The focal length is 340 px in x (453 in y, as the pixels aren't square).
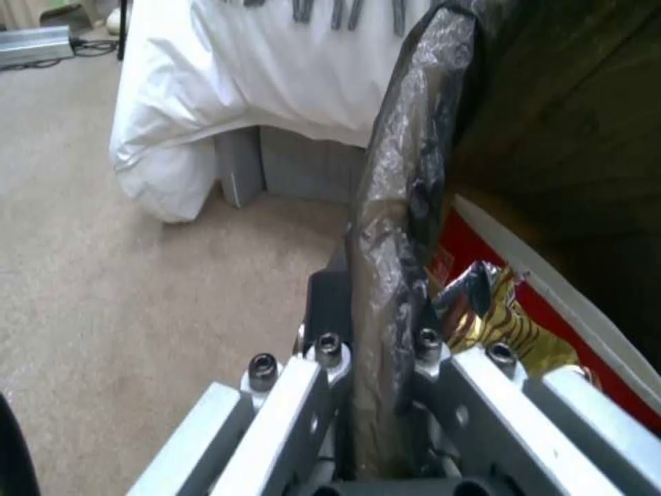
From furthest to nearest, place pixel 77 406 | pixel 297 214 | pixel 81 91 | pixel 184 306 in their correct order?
pixel 81 91, pixel 297 214, pixel 184 306, pixel 77 406

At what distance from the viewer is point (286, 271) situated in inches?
29.85

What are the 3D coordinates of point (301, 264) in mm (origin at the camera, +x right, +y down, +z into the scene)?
(-62, 26, 770)

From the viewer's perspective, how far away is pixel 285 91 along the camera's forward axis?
0.63 metres

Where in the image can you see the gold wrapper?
(492, 321)

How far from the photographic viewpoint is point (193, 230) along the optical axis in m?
0.82

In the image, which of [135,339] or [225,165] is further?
[225,165]

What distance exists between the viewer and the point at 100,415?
1.875ft

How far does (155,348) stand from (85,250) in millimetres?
304

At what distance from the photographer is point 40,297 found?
701 millimetres

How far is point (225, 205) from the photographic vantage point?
874 millimetres

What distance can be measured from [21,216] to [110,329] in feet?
1.36

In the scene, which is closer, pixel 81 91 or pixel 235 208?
pixel 235 208

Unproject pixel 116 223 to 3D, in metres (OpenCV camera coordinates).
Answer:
(-0.529, -0.047, 0.828)

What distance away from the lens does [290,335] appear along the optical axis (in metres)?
0.66

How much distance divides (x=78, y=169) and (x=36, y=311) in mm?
388

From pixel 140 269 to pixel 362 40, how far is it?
1.951ft

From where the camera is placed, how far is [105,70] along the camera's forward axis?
4.178 ft
